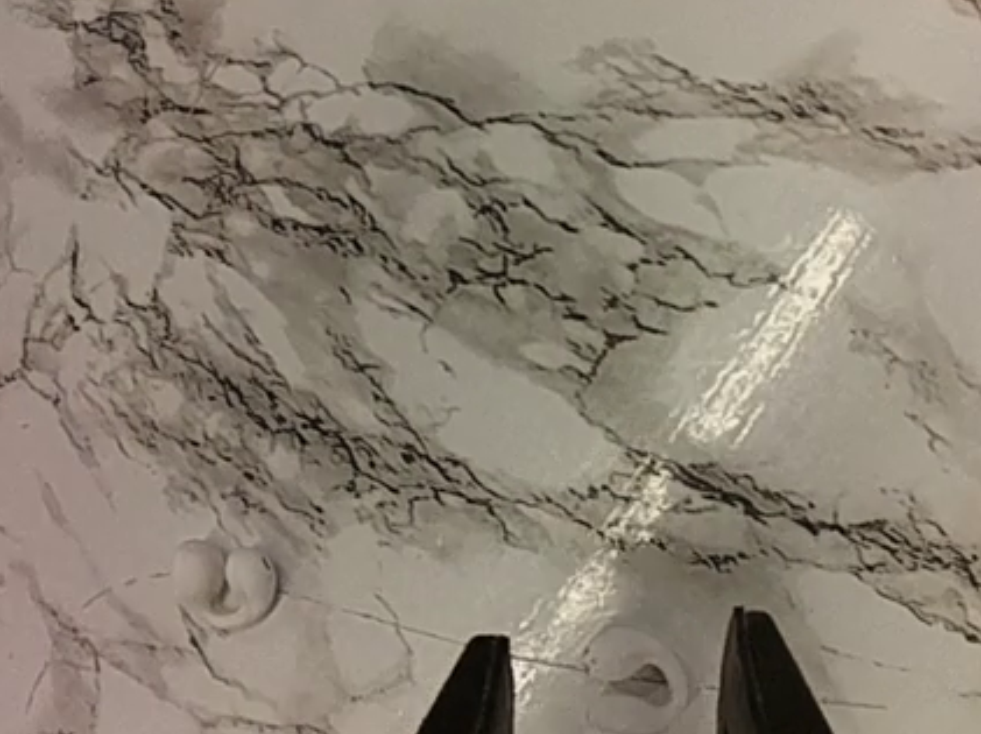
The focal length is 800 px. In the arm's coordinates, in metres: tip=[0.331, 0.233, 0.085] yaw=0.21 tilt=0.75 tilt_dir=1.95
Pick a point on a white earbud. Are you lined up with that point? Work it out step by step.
White earbud: at (224, 588)
Spot straight below the gripper: (637, 592)
Error right in the picture ~ -0.103 m
Error up in the picture ~ -0.004 m
Picture right, in the arm's axes = (cos(yaw), sin(yaw)) = (cos(0.21), sin(0.21)) = (0.978, 0.208)
Picture up, in the arm's axes = (-sin(yaw), cos(yaw)) = (-0.208, 0.978)
Move = error right * picture right + error up * picture up = -0.103 * (0.978, 0.208) + (-0.004) * (-0.208, 0.978) = (-0.100, -0.025) m
Target = tip + move = (0.331, 0.233) + (-0.100, -0.025) = (0.231, 0.208) m
Distance to move = sqrt((-0.100)**2 + (-0.025)**2) = 0.103 m
Lined up (within 0.02 m)? 0.103 >= 0.02, so no
